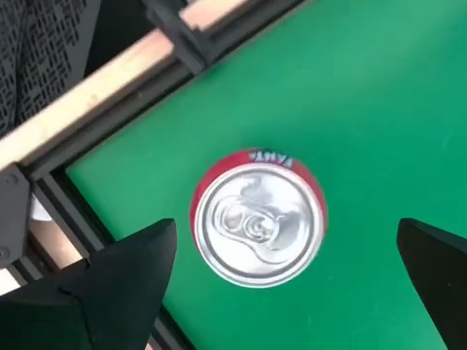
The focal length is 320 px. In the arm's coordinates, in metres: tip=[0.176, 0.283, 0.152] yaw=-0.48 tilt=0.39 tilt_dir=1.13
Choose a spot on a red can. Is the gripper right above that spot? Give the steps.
Red can: at (259, 219)
Spot straight below the gripper: (284, 226)
Gap right in the image ≈ -0.010 m
Gap up in the image ≈ 0.003 m
Image right, in the arm's axes = (cos(yaw), sin(yaw)) = (cos(-0.48), sin(-0.48)) = (0.887, -0.462)
Image up, in the arm's axes = (-sin(yaw), cos(yaw)) = (0.462, 0.887)
Move = gap right × image right + gap up × image up = -0.010 × (0.887, -0.462) + 0.003 × (0.462, 0.887) = (-0.007, 0.007) m
Goal = tip + move = (0.176, 0.283) + (-0.007, 0.007) = (0.169, 0.290) m
Length of the move = √((-0.007)² + 0.007²) = 0.010 m
Lined up (within 0.02 m)? 0.010 < 0.02, so yes
